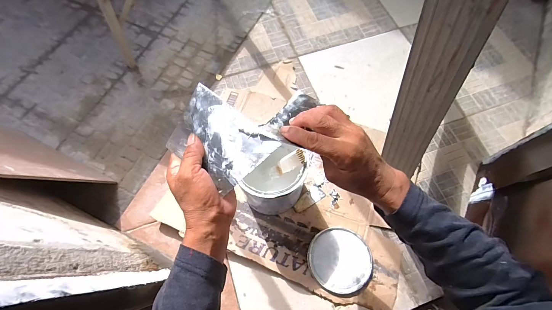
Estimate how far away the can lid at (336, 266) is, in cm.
61.5
